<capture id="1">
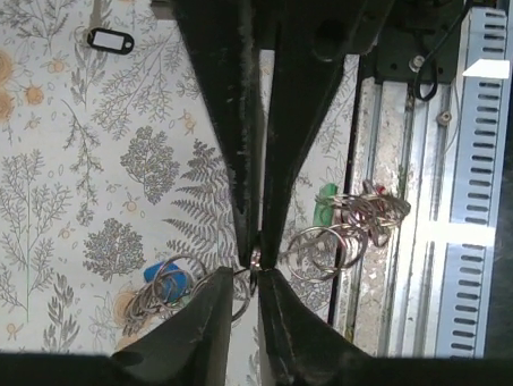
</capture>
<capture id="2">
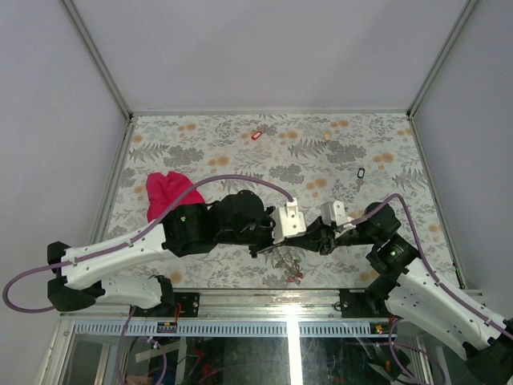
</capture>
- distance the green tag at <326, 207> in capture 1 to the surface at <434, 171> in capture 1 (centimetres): 10.1
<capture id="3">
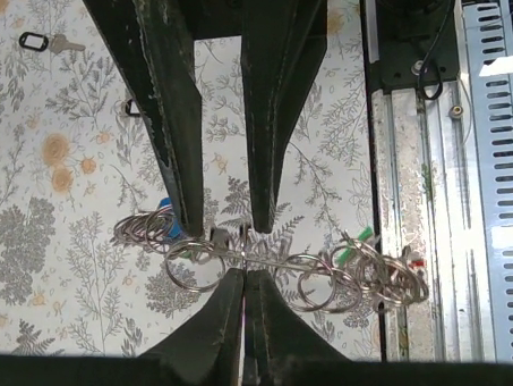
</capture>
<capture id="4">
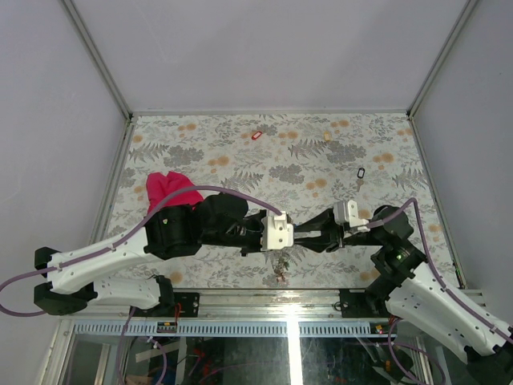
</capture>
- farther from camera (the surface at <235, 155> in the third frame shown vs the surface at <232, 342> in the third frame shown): surface at <235, 155> in the third frame shown
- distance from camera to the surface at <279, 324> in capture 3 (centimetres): 9.2
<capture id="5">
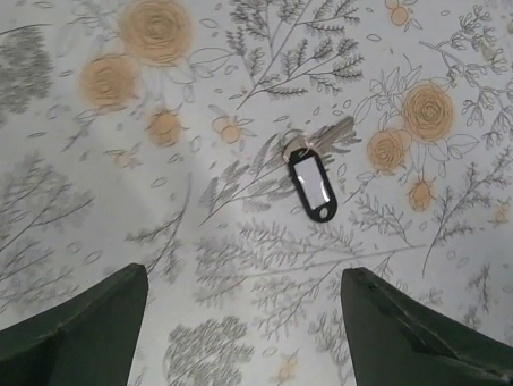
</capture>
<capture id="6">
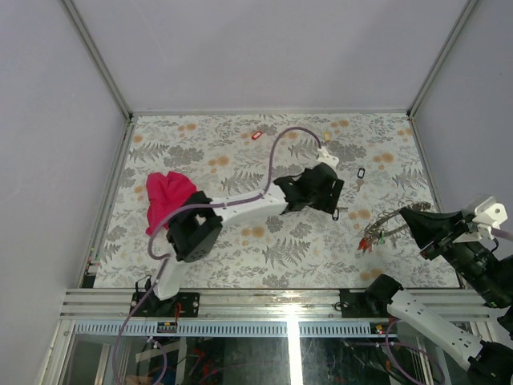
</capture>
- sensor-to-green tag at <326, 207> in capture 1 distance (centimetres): 40.1
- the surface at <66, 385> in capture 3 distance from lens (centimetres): 3.1
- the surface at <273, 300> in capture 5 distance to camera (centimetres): 27.1
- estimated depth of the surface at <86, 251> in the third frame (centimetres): 49.5
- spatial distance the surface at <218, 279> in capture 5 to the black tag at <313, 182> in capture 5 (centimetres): 8.3
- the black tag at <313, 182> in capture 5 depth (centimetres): 27.5
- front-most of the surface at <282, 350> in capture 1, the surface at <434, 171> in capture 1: surface at <282, 350> in capture 1
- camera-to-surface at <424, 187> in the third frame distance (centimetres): 41.1
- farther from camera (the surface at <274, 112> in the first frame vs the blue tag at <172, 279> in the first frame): blue tag at <172, 279> in the first frame
